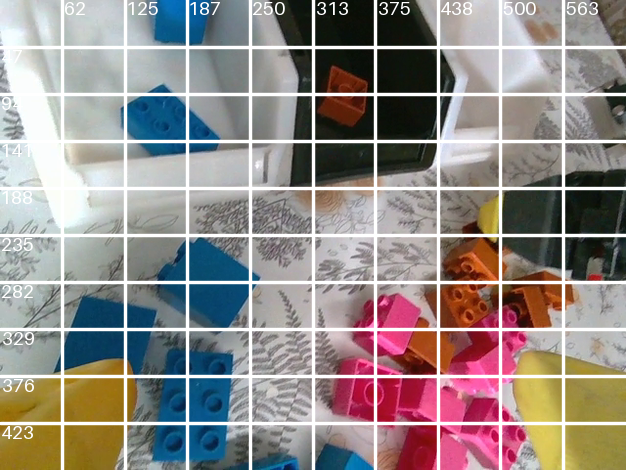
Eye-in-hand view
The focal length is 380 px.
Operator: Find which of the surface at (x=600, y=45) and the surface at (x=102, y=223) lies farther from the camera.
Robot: The surface at (x=600, y=45).
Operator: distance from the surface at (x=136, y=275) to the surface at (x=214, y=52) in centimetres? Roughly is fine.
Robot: About 16 cm.
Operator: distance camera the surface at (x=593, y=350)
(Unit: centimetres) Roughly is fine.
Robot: About 34 cm.
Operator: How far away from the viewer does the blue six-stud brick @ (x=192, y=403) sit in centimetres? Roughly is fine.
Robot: About 18 cm.
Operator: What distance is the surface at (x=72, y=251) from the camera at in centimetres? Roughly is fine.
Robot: About 20 cm.
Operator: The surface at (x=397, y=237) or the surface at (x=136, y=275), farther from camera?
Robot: The surface at (x=397, y=237).
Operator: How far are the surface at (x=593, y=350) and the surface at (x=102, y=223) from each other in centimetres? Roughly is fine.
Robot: About 40 cm.
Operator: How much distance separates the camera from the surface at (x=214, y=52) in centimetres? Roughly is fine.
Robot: About 26 cm.
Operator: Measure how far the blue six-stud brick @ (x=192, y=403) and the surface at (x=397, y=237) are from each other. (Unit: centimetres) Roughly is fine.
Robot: About 18 cm.
